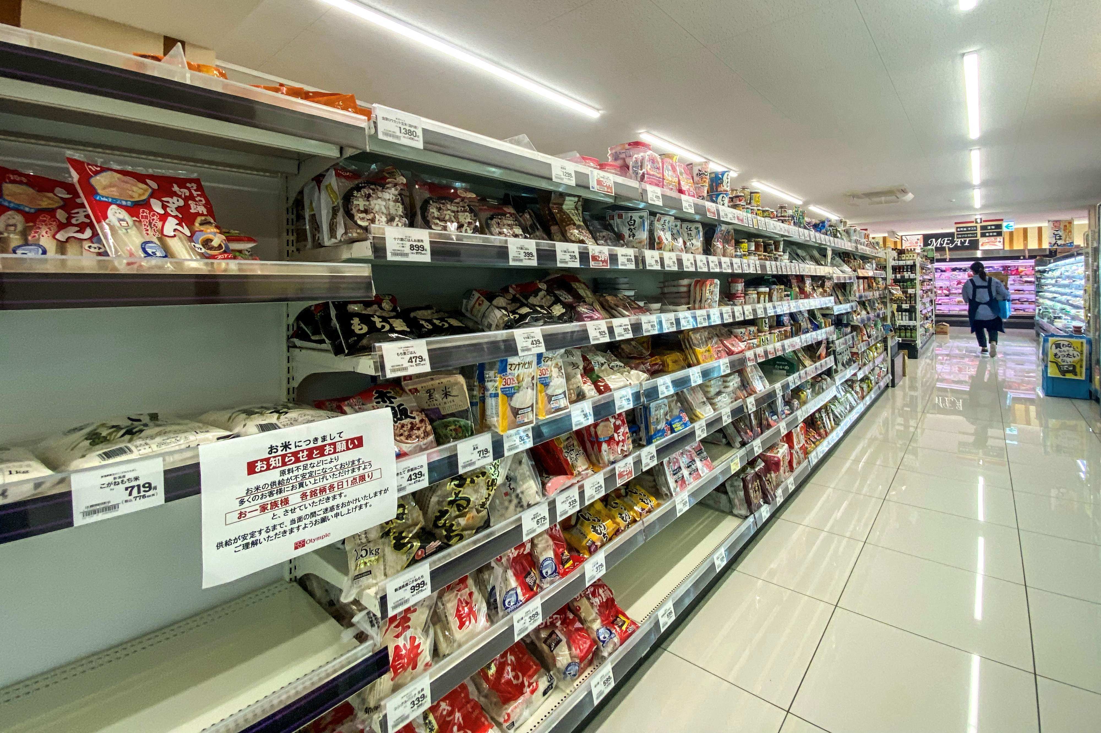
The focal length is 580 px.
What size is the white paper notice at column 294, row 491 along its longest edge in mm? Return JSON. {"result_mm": 291}
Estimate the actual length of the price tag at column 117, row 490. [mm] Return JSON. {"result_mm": 110}
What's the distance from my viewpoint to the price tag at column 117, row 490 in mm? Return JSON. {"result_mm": 673}
